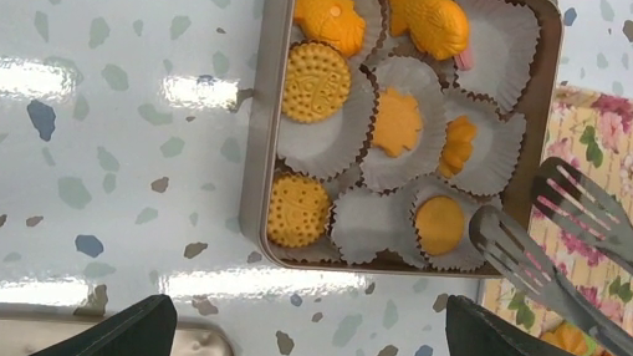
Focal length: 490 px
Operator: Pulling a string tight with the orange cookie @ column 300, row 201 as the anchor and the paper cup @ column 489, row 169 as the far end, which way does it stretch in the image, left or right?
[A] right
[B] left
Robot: A
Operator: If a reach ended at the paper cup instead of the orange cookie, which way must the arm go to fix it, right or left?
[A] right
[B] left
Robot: B
